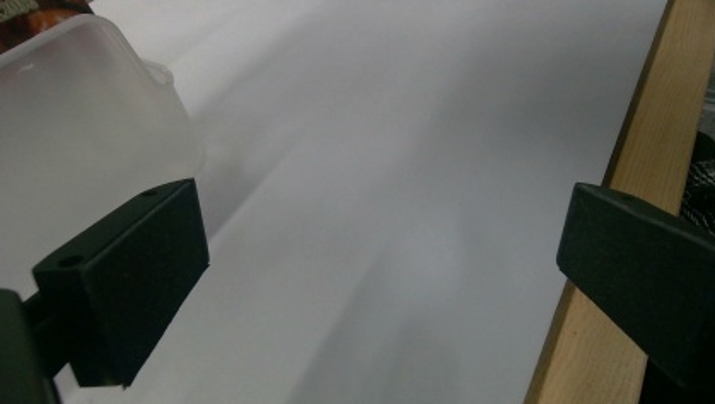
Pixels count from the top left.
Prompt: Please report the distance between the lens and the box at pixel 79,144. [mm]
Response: 143 mm

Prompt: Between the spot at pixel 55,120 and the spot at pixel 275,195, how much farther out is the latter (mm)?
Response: 58 mm

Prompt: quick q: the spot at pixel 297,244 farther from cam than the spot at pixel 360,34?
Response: no

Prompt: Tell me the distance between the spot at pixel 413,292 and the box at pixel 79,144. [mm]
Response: 144 mm

